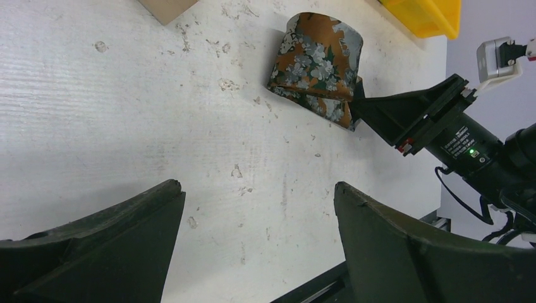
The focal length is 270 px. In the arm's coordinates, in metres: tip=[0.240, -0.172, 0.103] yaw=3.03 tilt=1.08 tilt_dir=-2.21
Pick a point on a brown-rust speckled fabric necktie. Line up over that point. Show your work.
Brown-rust speckled fabric necktie: pixel (313, 79)
Spot straight below the gripper: (179, 173)
Offset right in the image ≈ 0.099 m
Offset up in the image ≈ 0.084 m
Image right, in the arm's axes = (cos(yaw), sin(yaw)) = (cos(3.03), sin(3.03)) = (-0.994, 0.111)
Image up, in the arm's axes = (-sin(yaw), cos(yaw)) = (-0.111, -0.994)
Move = offset right · image right + offset up · image up = 0.099 · (-0.994, 0.111) + 0.084 · (-0.111, -0.994) = (-0.108, -0.073) m
New position = tip + move = (0.240, -0.172) + (-0.108, -0.073) = (0.132, -0.245) m
Length of the move = √((-0.108)² + (-0.073)²) = 0.130 m
Already lined up (within 0.02 m)? 0.130 ≥ 0.02, so no
